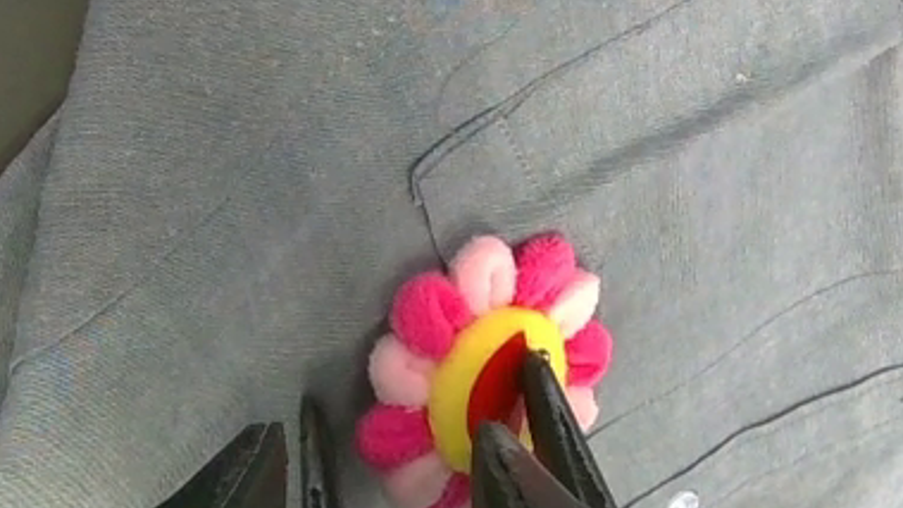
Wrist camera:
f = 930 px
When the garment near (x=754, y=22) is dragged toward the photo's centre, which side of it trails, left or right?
right
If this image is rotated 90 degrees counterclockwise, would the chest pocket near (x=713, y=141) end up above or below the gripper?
above
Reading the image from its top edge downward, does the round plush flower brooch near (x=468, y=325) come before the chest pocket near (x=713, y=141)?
no
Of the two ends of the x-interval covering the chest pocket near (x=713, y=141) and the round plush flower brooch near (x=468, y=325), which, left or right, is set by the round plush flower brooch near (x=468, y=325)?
left
